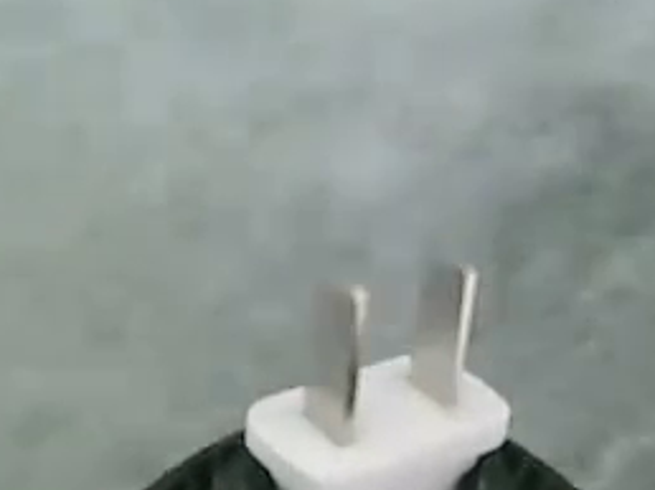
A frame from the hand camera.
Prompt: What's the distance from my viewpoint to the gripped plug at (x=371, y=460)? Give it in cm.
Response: 11.4 centimetres.

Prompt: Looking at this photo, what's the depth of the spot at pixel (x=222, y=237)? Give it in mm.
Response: 154 millimetres.

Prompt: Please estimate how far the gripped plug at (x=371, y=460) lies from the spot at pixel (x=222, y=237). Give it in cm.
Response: 4.9 centimetres.

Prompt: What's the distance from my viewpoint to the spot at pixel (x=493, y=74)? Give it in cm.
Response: 14.5 centimetres.

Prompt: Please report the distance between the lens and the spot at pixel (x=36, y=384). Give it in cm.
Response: 16.2 centimetres.

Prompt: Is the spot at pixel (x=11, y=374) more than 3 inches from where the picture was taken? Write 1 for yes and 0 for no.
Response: 1

